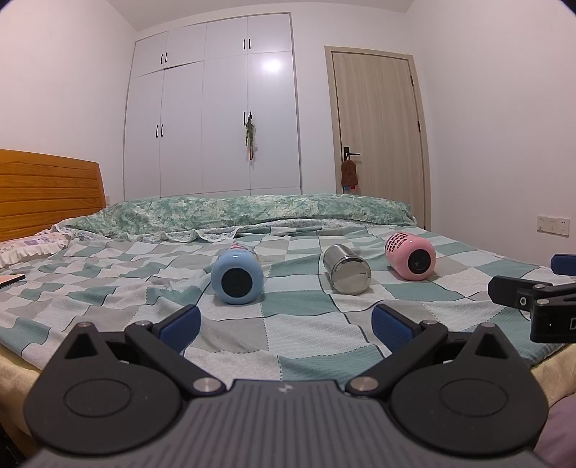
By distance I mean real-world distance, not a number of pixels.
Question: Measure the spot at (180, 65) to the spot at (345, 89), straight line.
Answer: 1.63 m

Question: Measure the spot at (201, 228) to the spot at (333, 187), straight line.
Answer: 1.46 m

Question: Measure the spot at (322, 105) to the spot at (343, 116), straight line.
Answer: 0.22 m

